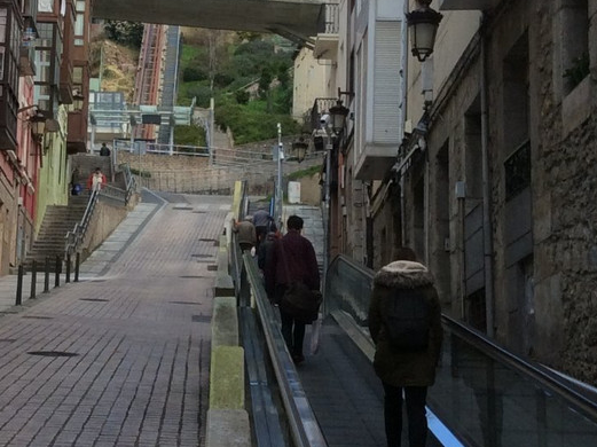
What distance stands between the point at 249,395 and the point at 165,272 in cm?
2662

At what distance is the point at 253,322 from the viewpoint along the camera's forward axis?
40.3 ft

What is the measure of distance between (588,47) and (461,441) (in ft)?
16.2

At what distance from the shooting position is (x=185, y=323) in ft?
66.2

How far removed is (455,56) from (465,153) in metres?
1.76

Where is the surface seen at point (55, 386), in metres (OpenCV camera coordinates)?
(-2.37, 1.60, 12.30)

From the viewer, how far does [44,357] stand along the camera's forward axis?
585 inches

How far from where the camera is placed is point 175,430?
10126 mm

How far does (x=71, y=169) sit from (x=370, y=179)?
3839cm

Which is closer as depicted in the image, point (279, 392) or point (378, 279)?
point (279, 392)

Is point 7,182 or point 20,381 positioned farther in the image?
point 7,182

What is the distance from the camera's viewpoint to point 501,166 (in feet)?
51.8

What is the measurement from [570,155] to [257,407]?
5198 millimetres

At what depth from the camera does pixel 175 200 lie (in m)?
63.2

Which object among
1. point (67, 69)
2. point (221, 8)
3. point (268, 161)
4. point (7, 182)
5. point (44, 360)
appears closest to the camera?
point (44, 360)

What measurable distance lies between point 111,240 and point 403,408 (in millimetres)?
34509

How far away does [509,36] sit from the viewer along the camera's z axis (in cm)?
1509

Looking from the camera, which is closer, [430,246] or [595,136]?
[595,136]

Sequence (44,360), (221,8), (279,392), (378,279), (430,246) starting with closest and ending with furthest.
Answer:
(279,392), (378,279), (44,360), (430,246), (221,8)

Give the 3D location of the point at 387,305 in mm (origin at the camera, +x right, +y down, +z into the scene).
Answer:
(635, 585, 9240)

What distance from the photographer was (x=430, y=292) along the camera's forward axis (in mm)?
9305

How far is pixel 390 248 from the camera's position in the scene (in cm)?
2733

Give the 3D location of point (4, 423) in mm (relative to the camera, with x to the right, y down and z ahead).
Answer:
(-2364, 1610, 10103)
